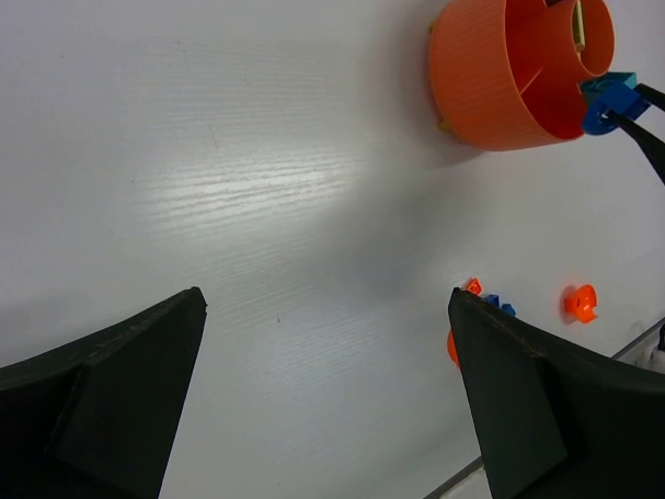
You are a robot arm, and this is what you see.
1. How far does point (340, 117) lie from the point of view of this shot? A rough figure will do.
0.34 meters
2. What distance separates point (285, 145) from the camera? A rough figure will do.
0.31 meters
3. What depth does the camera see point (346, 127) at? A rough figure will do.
0.34 meters
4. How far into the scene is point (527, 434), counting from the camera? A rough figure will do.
0.09 meters
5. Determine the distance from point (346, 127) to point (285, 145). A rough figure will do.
0.06 meters
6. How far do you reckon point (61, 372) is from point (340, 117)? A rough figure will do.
0.29 meters
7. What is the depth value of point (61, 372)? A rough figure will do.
0.08 meters
